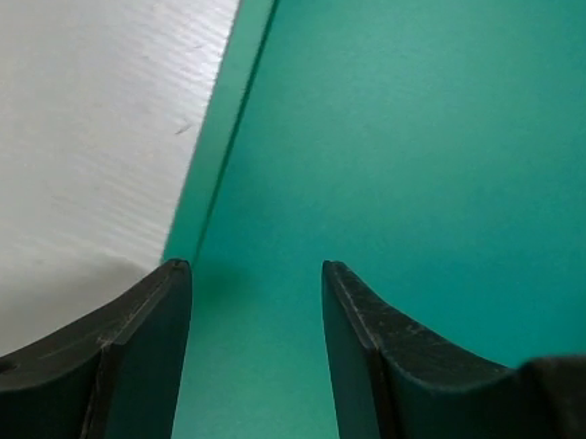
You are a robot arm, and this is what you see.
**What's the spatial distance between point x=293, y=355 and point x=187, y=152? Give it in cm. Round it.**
8 cm

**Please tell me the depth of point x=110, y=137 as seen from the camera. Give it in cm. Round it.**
16 cm

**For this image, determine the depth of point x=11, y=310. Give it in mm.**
148 mm

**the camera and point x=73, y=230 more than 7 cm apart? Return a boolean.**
true

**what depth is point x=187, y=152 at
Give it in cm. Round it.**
17 cm

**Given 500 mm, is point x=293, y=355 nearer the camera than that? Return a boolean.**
true

